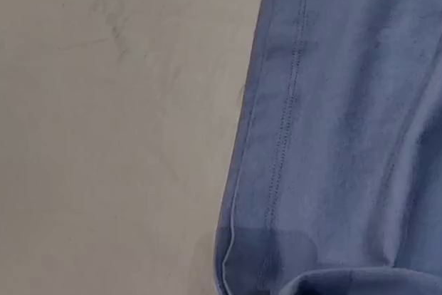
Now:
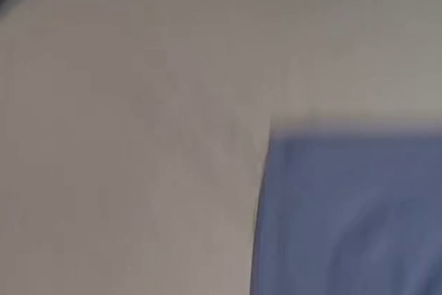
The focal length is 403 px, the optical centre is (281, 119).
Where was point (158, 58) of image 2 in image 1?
out of view
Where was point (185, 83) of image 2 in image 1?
out of view
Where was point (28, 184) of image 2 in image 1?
out of view
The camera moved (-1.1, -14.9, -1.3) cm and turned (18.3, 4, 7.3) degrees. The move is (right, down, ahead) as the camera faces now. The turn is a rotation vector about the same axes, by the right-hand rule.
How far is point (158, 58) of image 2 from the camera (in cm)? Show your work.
Match in image 1: out of view, so can't triangulate
Estimated depth ≈ 65.3 cm
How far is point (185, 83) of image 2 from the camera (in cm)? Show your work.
Match in image 1: out of view, so can't triangulate
Estimated depth ≈ 58.2 cm
